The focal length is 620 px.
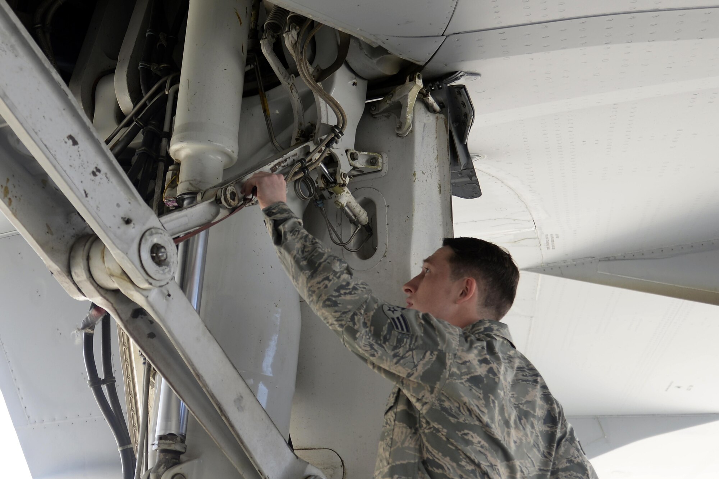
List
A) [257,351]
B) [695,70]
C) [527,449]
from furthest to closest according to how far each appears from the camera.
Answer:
[695,70], [257,351], [527,449]

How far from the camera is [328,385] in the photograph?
5.86 ft

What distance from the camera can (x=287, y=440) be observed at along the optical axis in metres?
1.61

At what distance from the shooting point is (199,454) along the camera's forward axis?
4.67 feet

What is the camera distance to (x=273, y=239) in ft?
4.34

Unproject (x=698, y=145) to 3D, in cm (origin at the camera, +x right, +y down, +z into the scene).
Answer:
(132, -36, 241)

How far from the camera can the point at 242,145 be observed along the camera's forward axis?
1793 millimetres

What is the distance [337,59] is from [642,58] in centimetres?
90

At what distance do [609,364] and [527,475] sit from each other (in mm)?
2677

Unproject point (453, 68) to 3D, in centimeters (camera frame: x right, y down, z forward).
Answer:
(28, -52, 187)

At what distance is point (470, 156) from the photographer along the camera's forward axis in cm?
236

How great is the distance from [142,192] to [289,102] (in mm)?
524

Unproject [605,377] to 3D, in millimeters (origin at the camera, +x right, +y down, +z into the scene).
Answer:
(1496, 838, 3773)

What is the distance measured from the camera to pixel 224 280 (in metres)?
1.59

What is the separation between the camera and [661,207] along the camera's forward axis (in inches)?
114

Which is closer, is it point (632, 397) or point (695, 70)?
point (695, 70)

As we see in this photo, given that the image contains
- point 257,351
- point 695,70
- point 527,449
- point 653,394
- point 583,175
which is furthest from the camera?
point 653,394

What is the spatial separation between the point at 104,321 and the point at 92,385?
0.65 feet

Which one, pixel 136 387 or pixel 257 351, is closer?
pixel 257 351

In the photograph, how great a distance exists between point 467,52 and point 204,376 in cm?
116

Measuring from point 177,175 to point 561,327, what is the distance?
269 cm

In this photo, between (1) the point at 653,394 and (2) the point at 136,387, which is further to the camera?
(1) the point at 653,394

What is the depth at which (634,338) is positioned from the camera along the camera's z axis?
3.46 meters
